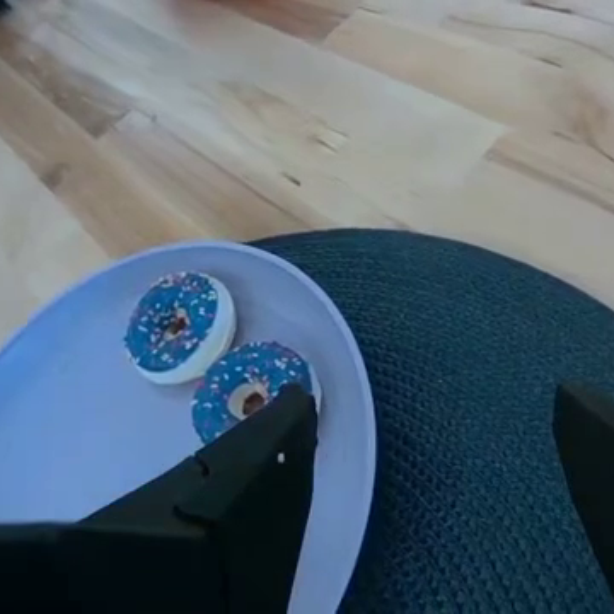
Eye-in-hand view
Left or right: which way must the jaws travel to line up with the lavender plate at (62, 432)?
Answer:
left
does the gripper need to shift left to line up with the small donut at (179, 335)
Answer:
yes
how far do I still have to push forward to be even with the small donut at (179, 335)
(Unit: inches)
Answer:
4 inches
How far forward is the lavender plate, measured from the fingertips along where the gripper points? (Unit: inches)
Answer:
4 inches
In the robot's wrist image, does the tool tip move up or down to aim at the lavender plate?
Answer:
down
